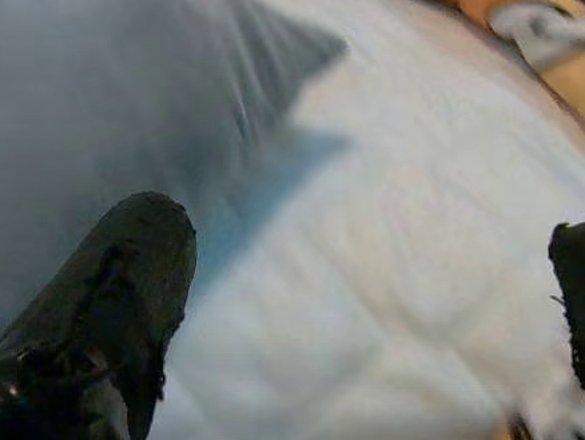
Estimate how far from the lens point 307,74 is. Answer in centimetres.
That's 31.2 cm.

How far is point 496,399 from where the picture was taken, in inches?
I'd estimate 11.8 in.

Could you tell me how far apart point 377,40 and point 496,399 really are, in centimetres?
I get 32.9 cm.

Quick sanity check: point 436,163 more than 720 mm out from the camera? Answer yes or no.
No

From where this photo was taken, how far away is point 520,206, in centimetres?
Approximately 35.5 cm.

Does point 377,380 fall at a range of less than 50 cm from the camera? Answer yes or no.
Yes

